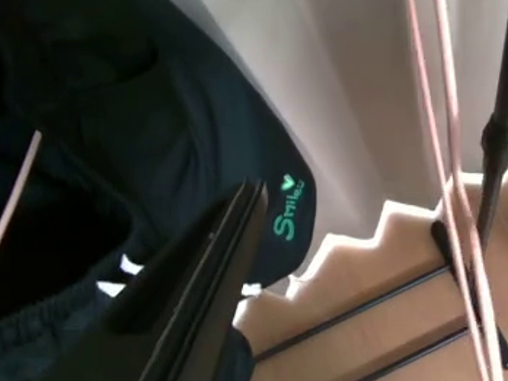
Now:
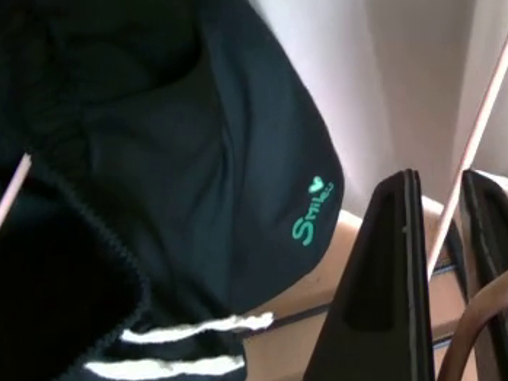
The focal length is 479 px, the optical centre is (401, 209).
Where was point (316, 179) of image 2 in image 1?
[286, 177]
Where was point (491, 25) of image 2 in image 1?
[423, 23]
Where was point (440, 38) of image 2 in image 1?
[382, 42]
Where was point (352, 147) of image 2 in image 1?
[326, 156]
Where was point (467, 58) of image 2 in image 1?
[411, 57]
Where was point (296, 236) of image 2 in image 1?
[278, 232]
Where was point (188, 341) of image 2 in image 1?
hidden
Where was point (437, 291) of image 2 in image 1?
[437, 293]
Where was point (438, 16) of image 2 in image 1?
[375, 21]
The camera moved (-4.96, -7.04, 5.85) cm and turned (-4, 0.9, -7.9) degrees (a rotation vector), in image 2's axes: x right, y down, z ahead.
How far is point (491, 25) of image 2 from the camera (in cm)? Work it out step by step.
Same point in image 1: (423, 23)
Lens distortion: small
With the camera's turn undone = (423, 23) rotated by (4, -0.9, 7.9) degrees = (444, -12)
Shift in x = 444 - 491 = -47 px
Pixels from centre = 444 - 401 = 43 px
Depth = (focal length * move right - pixels from centre * move ahead) / shift = (479 * (-4.96) - 43 * 5.85) / (-47) = (-2375.84 - 251.55) / (-47) = -2627.39 / (-47) = 55.9 cm
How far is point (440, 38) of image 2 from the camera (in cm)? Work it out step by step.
Same point in image 1: (382, 42)
Lens distortion: small
With the camera's turn undone = (382, 42) rotated by (4, -0.9, 7.9) degrees = (400, 2)
Shift in x = 400 - 440 = -40 px
Pixels from centre = 400 - 401 = -1 px
Depth = (focal length * move right - pixels from centre * move ahead) / shift = (479 * (-4.96) - (-1) * 5.85) / (-40) = (-2375.84 - (-5.85)) / (-40) = -2369.99 / (-40) = 59.2 cm
